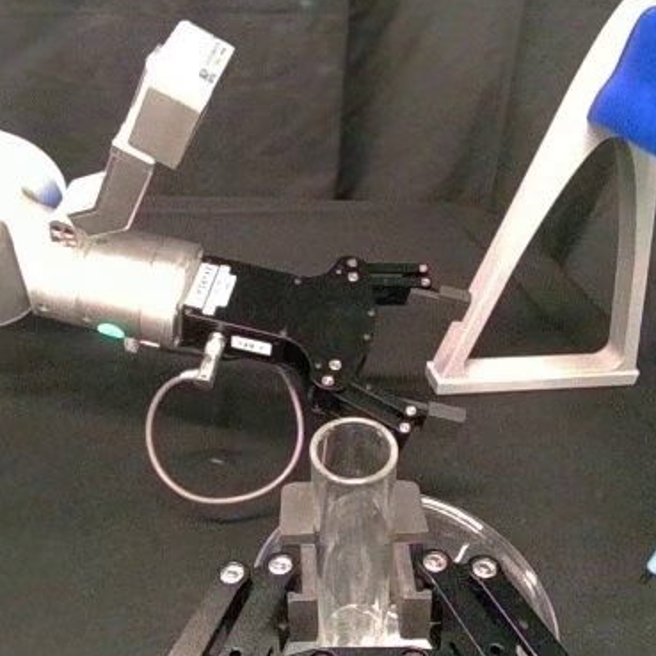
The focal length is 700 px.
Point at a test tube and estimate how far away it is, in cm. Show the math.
Pixel: (352, 448)
Edges: (317, 532), (390, 532)
Size in the image = 390 − 317 = 73 px
Real size ≈ 1.4 cm
Distance from the camera = focal length × real size ÷ size in the image = 700 × 1.4 ÷ 73 = 13.4 cm
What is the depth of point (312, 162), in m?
0.794
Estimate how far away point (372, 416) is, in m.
0.341
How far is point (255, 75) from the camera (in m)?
0.739
